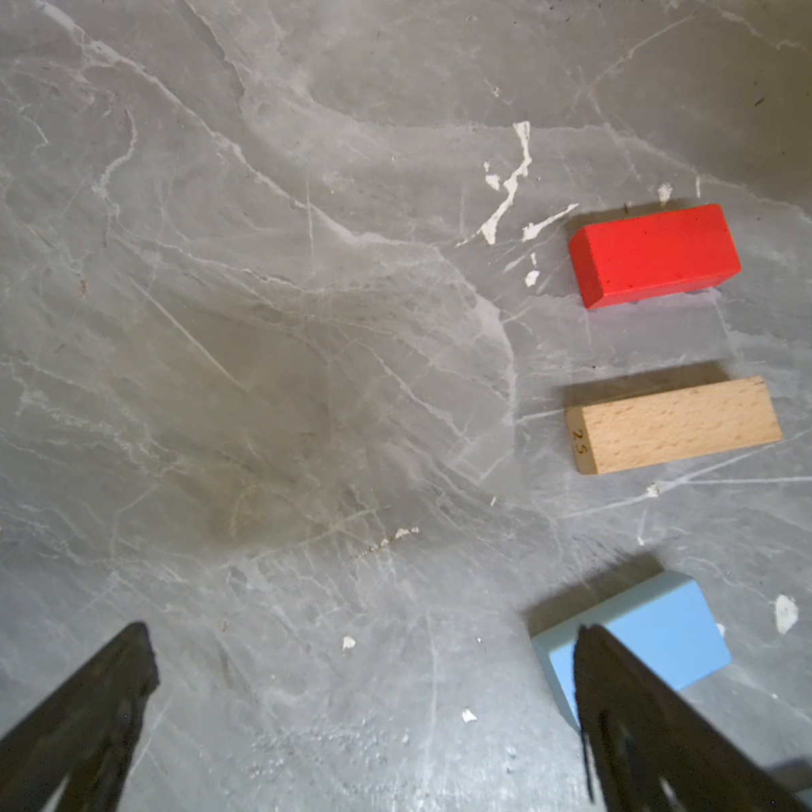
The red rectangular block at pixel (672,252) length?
The estimated length of the red rectangular block at pixel (672,252) is 2.5 inches.
